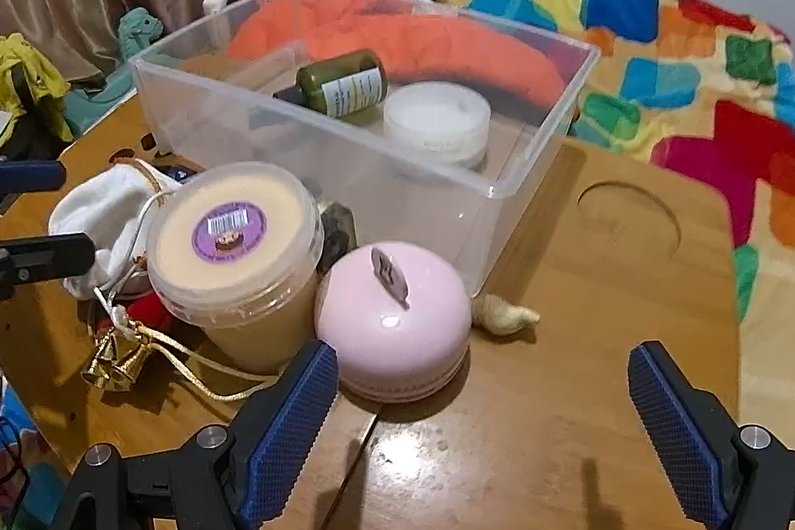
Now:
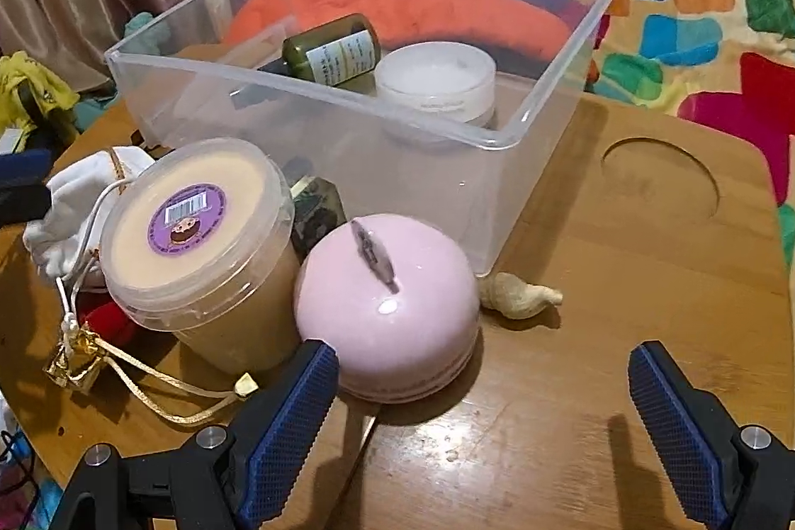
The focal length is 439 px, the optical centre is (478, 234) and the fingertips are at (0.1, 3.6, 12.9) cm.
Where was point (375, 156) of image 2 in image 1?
[389, 190]
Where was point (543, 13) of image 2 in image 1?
[532, 52]
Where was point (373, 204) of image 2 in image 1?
[380, 229]
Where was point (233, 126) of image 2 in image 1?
[247, 143]
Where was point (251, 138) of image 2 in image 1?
[271, 160]
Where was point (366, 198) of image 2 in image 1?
[373, 223]
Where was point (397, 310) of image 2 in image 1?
[401, 322]
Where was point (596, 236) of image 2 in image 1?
[569, 267]
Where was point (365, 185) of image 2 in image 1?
[375, 212]
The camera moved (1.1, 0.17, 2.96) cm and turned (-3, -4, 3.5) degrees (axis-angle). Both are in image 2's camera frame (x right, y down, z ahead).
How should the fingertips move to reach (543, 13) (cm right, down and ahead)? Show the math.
Match in image 1: (532, 52)
Lens distortion: too large to triangulate
Depth by eye ≈ 23.2 cm
Right of the camera ≈ 3.8 cm
Down from the camera ≈ -13.0 cm
From the fingertips = (right, down, depth) - fingertips = (3.8, -13.0, 23.2) - (0.1, 3.6, 12.9) = (3.7, -16.6, 10.3) cm
Between the fingers? no
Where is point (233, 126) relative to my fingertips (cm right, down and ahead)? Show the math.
Match in image 1: (247, 143)
Lens distortion: too large to triangulate
Depth by eye ≈ 17.2 cm
Right of the camera ≈ -11.1 cm
Down from the camera ≈ -4.9 cm
From the fingertips = (right, down, depth) - fingertips = (-11.1, -4.9, 17.2) - (0.1, 3.6, 12.9) = (-11.2, -8.5, 4.3) cm
Between the fingers? no
